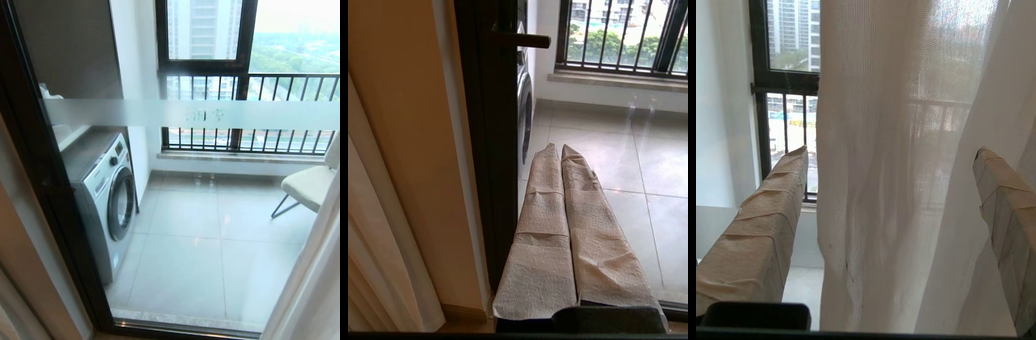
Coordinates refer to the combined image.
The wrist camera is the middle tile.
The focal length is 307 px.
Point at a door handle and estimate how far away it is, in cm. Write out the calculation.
Position in the image: (523, 40)
Edge pixels: (488, 37), (550, 42)
Size in the image = √((550 - 488)² + (42 - 37)²) = 62 px
Physical size ≈ 10.1 cm
Distance = focal length × physical size / size in the image = 307 × 10.1 / 62 = 50.0 cm
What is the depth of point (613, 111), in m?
2.148
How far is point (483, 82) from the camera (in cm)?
62.5
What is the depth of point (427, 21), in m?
0.474
